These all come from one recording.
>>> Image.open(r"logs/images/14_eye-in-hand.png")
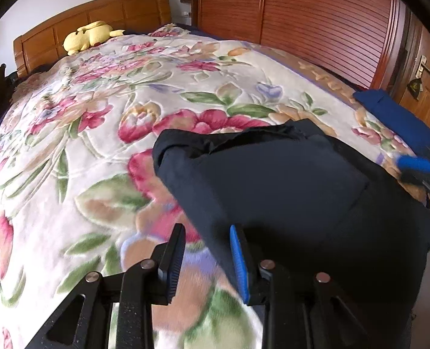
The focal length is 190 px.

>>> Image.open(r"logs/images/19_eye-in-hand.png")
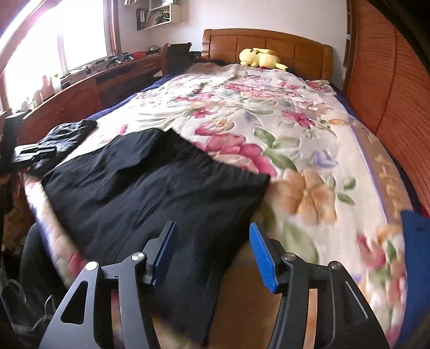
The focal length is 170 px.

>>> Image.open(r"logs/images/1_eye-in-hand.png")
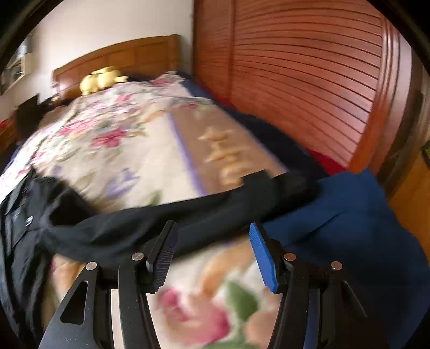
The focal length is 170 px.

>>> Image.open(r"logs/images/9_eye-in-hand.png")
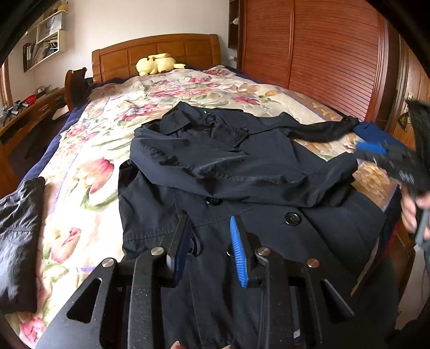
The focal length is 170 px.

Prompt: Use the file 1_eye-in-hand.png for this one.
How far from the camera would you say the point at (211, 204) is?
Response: 19.7 cm.

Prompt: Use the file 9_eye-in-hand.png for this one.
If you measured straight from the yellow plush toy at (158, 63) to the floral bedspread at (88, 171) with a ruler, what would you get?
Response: 133.1 cm.

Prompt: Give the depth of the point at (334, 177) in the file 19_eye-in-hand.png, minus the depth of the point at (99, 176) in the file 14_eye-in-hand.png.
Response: 14.2 cm.

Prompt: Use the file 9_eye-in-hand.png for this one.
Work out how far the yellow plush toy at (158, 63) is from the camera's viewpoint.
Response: 115.8 cm.

